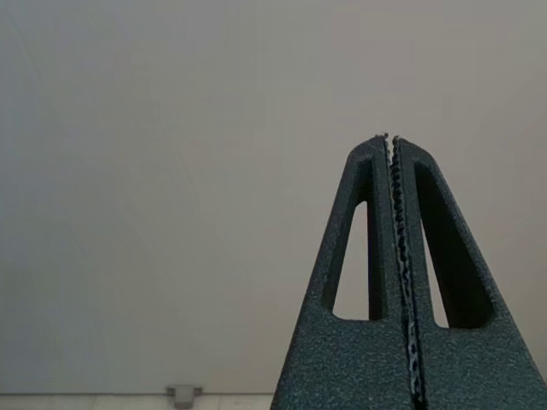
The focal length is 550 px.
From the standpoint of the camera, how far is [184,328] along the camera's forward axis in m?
0.794

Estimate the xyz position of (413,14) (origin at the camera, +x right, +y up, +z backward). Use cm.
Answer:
(12.8, 17.6, -49.0)

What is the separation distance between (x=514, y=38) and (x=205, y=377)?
25.72 inches

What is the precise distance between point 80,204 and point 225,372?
35.1 cm

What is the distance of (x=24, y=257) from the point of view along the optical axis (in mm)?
729

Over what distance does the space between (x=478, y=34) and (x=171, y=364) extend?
631mm

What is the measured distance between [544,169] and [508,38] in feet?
0.550

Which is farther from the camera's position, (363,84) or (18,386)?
(18,386)

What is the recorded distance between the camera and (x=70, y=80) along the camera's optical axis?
1.857 ft

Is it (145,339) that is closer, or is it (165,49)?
(165,49)

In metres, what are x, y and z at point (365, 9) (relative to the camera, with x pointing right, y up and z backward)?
(0.084, 0.179, -0.492)

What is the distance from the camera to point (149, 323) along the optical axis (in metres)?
0.794

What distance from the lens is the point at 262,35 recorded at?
1.693ft

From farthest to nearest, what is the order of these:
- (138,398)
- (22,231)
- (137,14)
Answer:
1. (138,398)
2. (22,231)
3. (137,14)

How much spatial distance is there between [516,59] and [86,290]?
1.958 ft

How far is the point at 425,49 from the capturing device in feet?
1.669

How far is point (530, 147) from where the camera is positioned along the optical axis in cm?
56.8

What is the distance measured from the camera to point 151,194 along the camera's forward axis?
0.647 m

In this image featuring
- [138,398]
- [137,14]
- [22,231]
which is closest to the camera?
[137,14]

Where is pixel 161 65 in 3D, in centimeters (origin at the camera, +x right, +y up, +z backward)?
(-10.7, 13.6, -54.5)

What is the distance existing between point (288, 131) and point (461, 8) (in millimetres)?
211

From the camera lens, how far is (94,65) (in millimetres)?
552

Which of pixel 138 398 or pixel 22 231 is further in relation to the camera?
pixel 138 398
